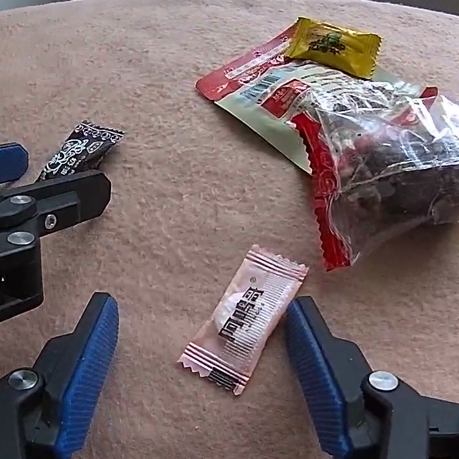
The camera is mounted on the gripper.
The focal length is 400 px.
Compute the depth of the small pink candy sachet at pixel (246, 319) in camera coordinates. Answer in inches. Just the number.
4.8

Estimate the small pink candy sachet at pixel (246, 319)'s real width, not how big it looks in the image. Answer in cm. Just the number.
2.0

